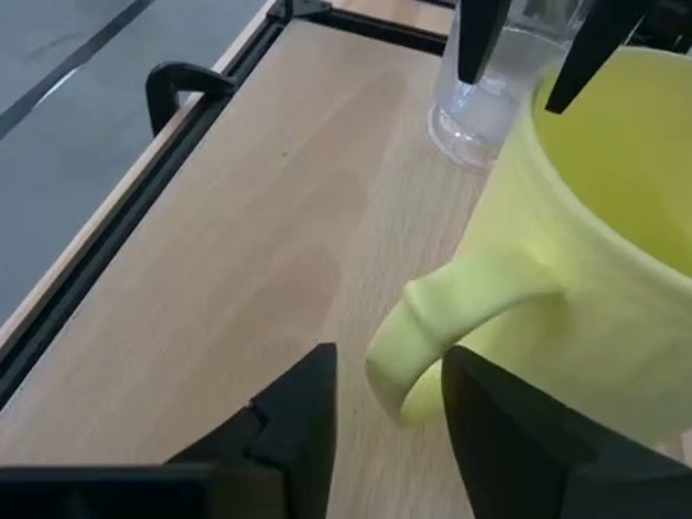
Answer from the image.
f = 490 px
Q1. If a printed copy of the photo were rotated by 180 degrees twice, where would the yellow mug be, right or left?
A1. right

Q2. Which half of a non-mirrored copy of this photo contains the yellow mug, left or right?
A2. right

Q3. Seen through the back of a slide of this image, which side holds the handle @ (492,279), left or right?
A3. left

